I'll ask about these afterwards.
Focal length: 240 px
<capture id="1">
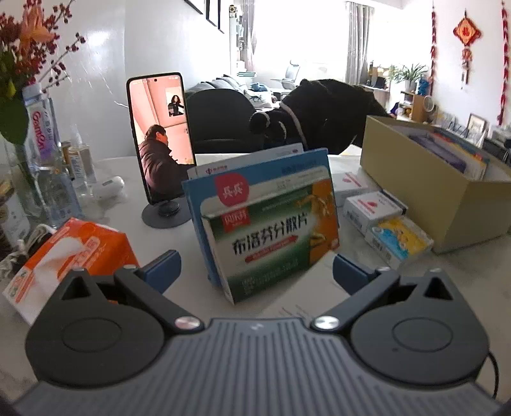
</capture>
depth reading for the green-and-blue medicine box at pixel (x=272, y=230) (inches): 8.5
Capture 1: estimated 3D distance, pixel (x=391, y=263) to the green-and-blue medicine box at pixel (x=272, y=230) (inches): 6.1
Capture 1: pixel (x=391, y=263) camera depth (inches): 9.6
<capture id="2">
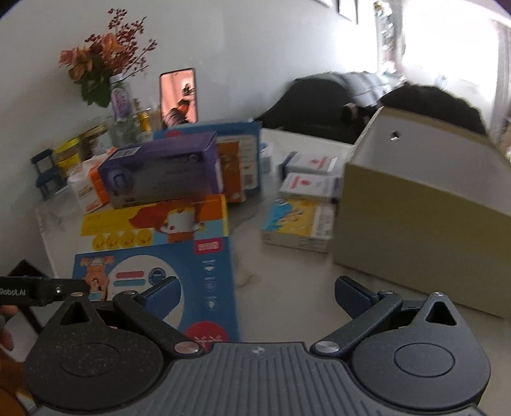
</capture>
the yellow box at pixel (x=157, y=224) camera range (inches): 9.4
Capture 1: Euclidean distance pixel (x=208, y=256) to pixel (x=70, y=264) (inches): 5.1
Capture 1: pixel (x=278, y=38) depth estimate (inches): 152.5
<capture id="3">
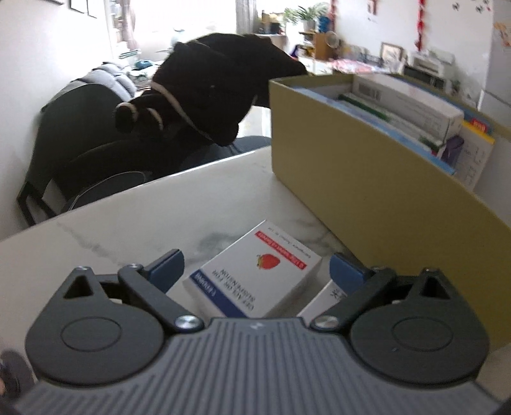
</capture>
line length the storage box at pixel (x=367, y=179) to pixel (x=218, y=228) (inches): 5.6
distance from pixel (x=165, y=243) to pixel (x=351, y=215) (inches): 6.7
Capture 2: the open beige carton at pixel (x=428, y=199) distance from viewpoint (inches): 5.9
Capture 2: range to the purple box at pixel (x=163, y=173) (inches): 9.6
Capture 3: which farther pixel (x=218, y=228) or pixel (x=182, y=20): pixel (x=182, y=20)
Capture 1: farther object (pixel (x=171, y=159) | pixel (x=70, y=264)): pixel (x=171, y=159)
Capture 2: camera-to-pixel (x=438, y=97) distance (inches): 26.3
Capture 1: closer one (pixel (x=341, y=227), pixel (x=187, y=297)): pixel (x=187, y=297)
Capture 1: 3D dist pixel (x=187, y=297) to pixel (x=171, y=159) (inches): 6.5
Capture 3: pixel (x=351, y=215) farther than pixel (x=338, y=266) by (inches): 2.6
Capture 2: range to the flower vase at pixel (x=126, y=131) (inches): 19.7
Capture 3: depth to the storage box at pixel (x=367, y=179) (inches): 5.9
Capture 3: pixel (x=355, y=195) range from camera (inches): 6.6
